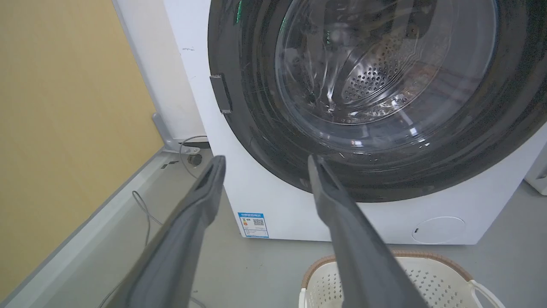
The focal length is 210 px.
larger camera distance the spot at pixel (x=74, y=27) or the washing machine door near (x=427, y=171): spot at pixel (x=74, y=27)
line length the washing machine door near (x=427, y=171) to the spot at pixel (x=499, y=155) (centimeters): 10
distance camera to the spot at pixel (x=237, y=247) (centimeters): 62
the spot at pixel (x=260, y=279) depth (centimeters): 54
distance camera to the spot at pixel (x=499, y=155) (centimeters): 30
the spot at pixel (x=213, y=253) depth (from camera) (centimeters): 62
